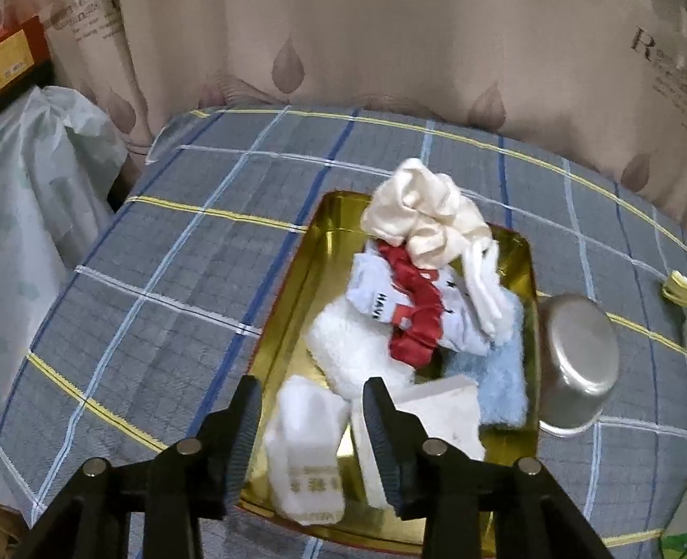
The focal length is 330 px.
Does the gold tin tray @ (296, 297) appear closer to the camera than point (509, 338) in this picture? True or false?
False.

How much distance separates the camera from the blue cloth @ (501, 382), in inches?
7.1 inches.

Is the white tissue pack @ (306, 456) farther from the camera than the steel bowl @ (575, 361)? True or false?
False.

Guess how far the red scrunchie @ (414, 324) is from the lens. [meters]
0.169 meters.

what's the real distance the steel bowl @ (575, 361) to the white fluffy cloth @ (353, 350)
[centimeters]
16.6 centimeters.

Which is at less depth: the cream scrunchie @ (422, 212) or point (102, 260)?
The cream scrunchie @ (422, 212).

